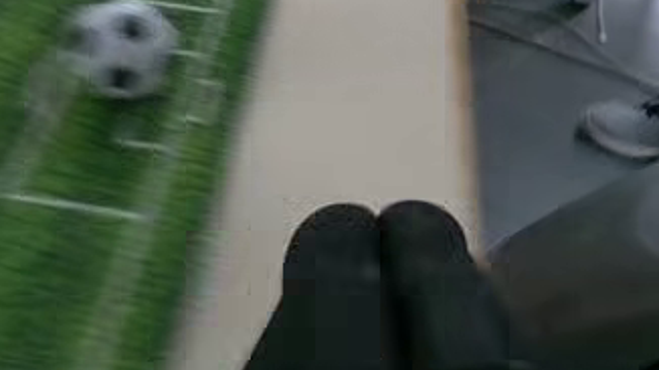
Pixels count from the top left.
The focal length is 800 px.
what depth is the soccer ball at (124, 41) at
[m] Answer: About 0.194 m from the camera.
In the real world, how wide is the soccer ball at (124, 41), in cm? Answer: 2.5 cm wide.
